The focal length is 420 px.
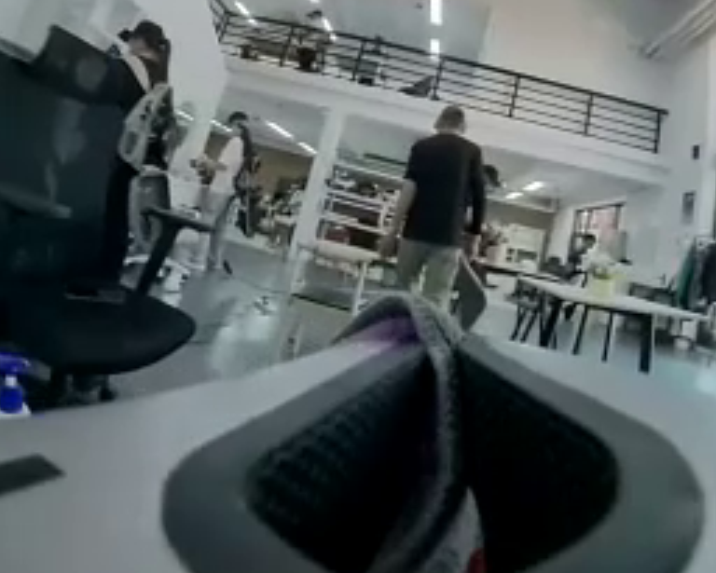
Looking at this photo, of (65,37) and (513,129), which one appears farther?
(513,129)

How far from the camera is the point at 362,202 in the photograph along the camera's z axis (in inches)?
245.97

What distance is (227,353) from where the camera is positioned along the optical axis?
2.36m

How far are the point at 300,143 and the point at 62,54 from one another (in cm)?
582.3

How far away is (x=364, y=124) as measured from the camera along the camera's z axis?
6145 mm

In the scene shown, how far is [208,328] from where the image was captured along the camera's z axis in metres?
2.64

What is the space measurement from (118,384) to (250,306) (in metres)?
1.70

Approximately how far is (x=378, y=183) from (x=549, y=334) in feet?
15.68

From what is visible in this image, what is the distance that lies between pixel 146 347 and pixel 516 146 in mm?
5635

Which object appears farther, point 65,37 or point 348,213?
point 348,213

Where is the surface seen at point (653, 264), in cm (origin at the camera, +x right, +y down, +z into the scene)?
(412.6, -7.0, 517.7)

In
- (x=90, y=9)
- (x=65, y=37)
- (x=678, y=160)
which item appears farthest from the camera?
(x=678, y=160)

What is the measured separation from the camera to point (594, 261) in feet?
5.73

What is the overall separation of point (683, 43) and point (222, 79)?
652.9 centimetres

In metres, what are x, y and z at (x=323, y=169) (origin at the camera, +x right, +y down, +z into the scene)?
(-0.550, -1.687, 6.115)

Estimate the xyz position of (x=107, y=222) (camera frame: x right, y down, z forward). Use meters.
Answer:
(-0.873, -0.173, 1.422)

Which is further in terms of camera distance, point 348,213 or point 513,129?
point 348,213

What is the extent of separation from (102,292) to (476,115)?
550.1cm

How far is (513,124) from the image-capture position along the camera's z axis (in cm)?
545.5

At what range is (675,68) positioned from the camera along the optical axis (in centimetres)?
464.4

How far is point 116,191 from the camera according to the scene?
1435mm

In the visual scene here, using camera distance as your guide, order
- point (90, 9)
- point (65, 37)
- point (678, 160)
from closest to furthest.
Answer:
1. point (65, 37)
2. point (90, 9)
3. point (678, 160)

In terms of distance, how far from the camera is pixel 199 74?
3.88m
